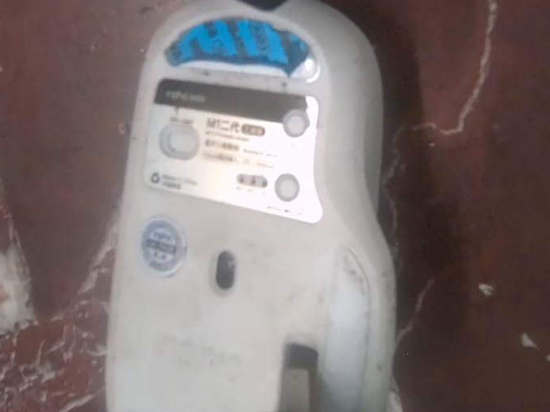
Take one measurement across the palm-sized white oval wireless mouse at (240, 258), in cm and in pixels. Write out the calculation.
True size ≈ 6.0 cm
Opposite edges: (116, 251), (392, 268)
Size in pixels = sqrt((392 - 116)^2 + (268 - 251)^2) = 277 px
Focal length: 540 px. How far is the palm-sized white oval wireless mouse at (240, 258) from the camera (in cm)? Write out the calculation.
Distance = focal length * true size / size in pixels = 540 * 6.0 / 277 = 11.7 cm
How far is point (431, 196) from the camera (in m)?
0.133
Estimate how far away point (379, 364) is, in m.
0.103
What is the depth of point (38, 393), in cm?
16.4
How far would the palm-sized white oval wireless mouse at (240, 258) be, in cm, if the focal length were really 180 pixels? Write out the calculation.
Distance = focal length * true size / size in pixels = 180 * 6.0 / 277 = 3.9 cm
